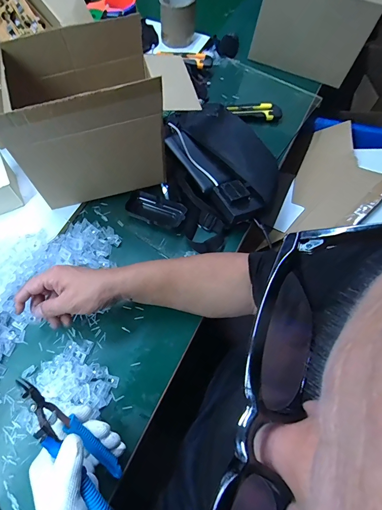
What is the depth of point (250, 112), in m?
0.667
